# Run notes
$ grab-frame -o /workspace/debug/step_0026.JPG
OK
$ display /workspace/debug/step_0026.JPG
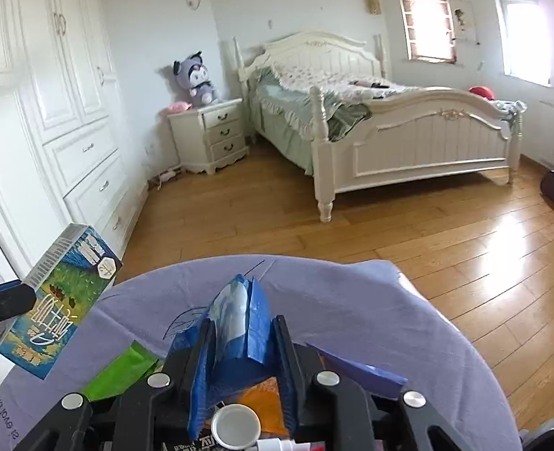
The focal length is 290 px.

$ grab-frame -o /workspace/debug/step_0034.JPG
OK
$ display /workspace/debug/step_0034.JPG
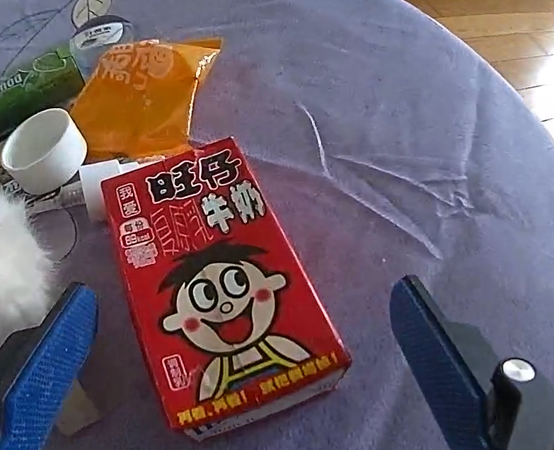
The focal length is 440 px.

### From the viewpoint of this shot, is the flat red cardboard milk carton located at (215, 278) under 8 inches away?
yes

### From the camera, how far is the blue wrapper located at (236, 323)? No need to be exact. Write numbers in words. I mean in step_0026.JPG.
four inches

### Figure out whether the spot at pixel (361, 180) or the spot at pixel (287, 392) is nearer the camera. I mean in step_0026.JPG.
the spot at pixel (287, 392)

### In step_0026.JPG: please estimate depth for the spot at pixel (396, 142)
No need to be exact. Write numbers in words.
fifty-six inches

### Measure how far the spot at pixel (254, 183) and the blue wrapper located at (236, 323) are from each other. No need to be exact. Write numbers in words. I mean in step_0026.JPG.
eighty inches

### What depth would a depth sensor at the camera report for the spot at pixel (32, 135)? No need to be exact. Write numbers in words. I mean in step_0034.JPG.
six inches

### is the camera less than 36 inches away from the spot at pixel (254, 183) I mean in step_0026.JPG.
no

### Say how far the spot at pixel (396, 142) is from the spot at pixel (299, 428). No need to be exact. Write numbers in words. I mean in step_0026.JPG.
sixty-two inches

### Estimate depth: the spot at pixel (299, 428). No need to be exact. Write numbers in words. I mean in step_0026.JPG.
two inches

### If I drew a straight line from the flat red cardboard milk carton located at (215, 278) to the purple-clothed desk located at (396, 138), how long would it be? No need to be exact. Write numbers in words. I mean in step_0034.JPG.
four inches

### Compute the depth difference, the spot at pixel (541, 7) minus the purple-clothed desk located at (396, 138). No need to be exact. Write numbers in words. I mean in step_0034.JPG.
forty-four inches

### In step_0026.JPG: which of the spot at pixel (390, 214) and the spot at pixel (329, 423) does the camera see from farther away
the spot at pixel (390, 214)

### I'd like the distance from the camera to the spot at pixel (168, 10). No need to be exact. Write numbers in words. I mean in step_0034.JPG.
nine inches

